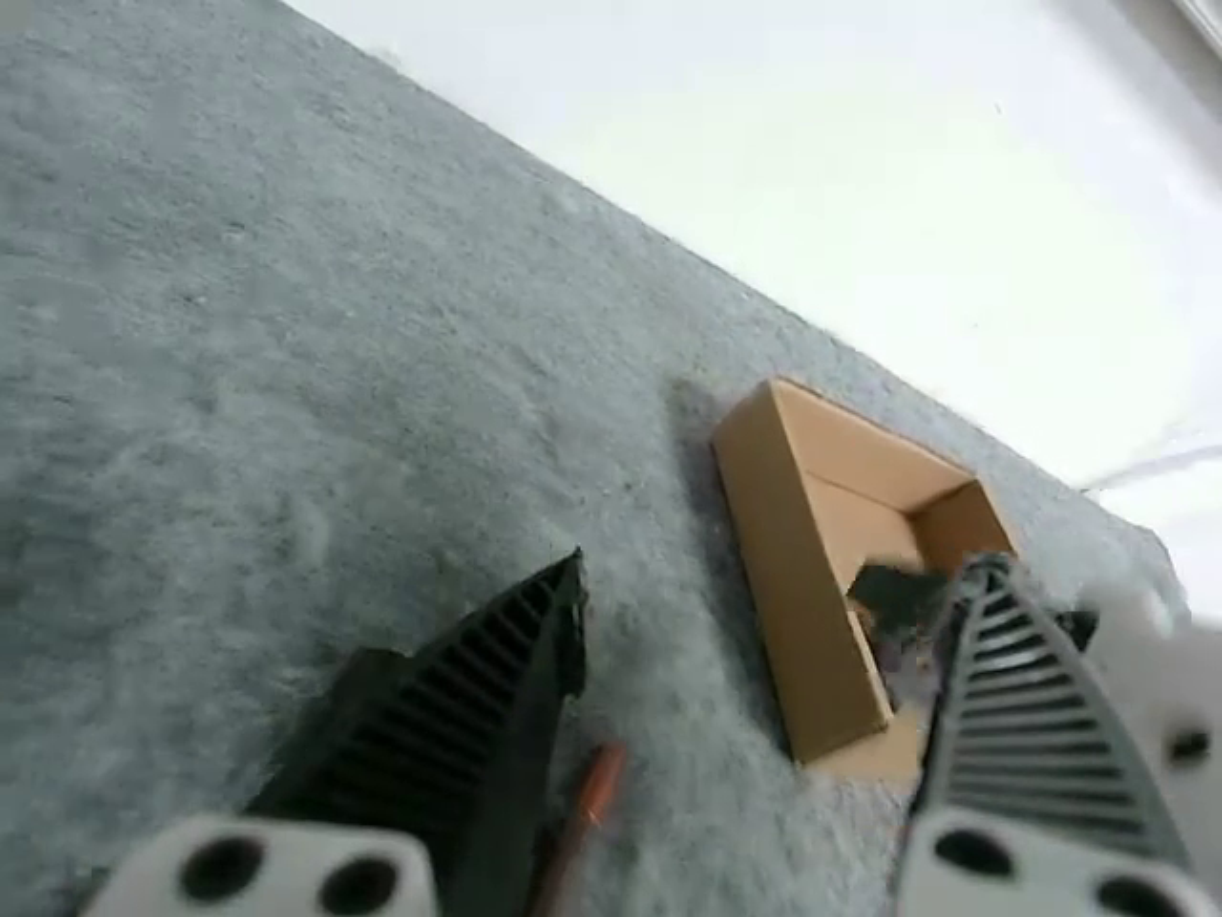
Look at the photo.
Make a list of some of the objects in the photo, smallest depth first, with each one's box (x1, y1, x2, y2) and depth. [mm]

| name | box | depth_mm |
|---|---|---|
| red pen | [529, 741, 626, 917] | 224 |
| cardboard box | [714, 378, 1014, 779] | 403 |

